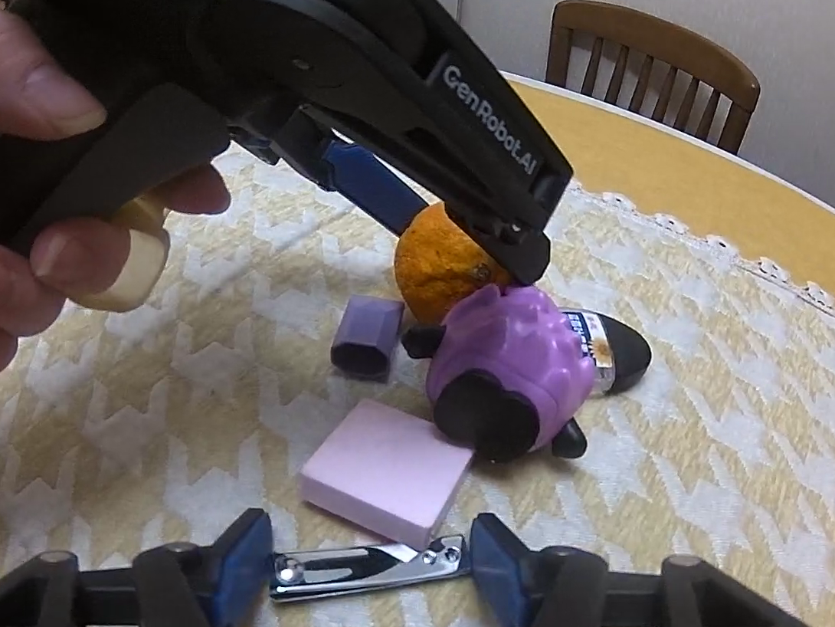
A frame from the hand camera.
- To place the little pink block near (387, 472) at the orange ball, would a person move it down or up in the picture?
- up
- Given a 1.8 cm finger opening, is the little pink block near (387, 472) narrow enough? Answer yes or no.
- no
